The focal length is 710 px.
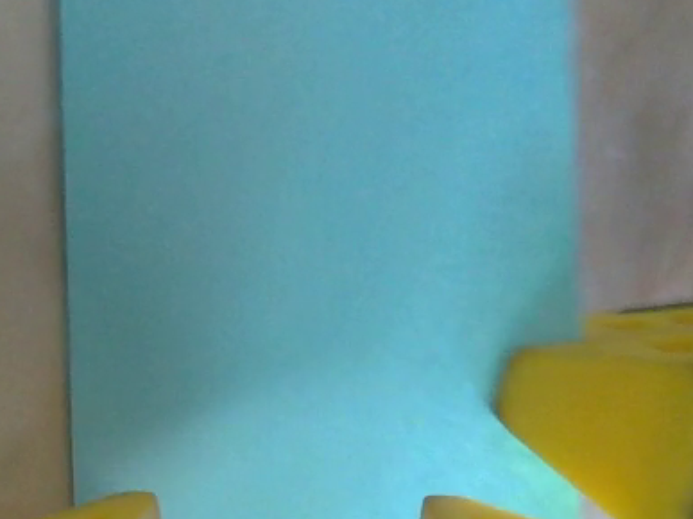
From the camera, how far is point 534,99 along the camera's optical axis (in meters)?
0.163

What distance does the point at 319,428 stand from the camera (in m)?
0.129

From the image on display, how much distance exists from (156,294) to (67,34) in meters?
0.036

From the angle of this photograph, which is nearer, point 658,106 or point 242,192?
point 242,192

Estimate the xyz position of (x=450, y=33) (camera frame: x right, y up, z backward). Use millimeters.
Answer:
(20, 43, -137)

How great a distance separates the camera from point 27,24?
78 millimetres

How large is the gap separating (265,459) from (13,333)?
0.053 meters

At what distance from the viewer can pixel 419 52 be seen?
0.432 ft

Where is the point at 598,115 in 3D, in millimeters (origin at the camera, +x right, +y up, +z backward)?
(66, 38, -192)

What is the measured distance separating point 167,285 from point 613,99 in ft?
0.477

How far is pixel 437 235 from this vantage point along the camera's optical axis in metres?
0.142

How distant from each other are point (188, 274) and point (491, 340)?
0.256ft

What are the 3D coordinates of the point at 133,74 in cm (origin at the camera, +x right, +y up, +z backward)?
(-2.8, 2.4, -9.0)

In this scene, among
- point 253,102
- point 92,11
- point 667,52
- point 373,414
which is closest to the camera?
point 92,11

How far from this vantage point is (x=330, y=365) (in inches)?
5.05

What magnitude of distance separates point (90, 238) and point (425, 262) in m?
0.071

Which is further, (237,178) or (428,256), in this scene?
(428,256)

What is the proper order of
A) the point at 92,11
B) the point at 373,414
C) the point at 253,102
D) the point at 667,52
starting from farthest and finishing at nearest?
the point at 667,52
the point at 373,414
the point at 253,102
the point at 92,11

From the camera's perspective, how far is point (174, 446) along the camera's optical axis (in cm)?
10.6

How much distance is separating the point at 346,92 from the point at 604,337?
72 millimetres

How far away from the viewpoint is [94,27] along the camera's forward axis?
3.33 inches

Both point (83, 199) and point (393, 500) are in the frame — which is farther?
point (393, 500)

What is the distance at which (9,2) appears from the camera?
77 mm
